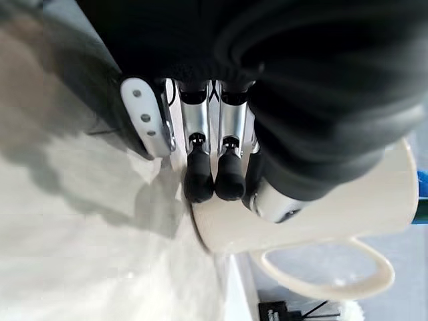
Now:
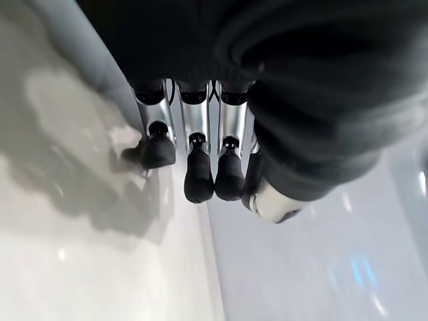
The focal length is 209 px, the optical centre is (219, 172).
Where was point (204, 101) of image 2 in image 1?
on the gripper
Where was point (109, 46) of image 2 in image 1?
on the gripper
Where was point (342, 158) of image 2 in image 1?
on the gripper
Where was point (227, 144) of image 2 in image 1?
on the gripper
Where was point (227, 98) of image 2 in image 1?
on the gripper
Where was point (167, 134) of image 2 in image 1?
on the gripper
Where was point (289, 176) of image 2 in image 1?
on the gripper
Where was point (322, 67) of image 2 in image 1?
on the gripper
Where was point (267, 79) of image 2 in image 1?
on the gripper
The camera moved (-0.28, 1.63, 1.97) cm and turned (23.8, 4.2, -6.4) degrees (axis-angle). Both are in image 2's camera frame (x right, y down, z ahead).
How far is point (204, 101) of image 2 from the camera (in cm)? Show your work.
Match in image 1: it moves with the camera, so can't triangulate
Depth ≈ 12.5 cm
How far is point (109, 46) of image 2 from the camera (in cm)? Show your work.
Match in image 1: it moves with the camera, so can't triangulate
Depth ≈ 6.4 cm
